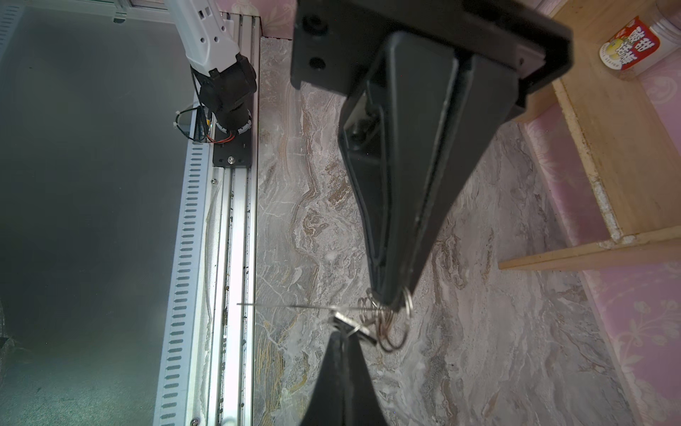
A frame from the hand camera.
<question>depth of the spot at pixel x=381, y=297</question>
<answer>3.4 inches</answer>
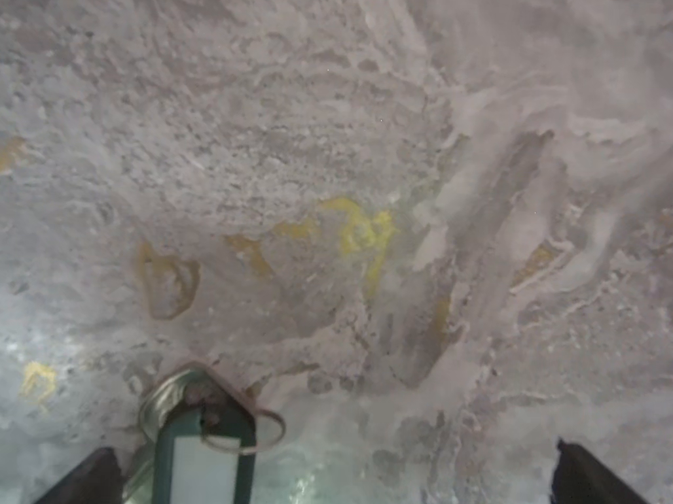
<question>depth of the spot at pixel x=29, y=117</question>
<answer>3.4 inches</answer>
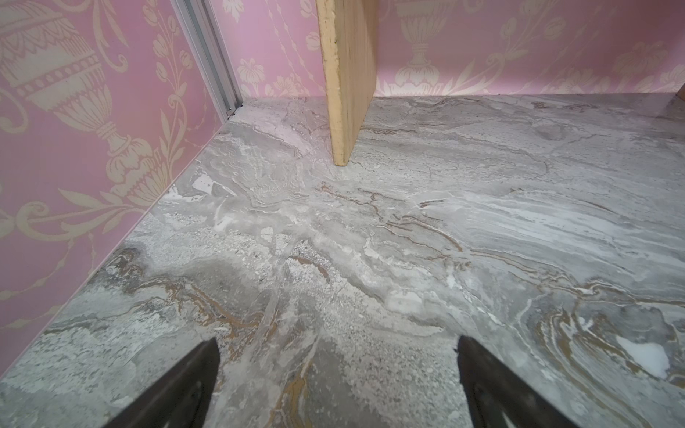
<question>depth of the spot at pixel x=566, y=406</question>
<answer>5.1 inches</answer>
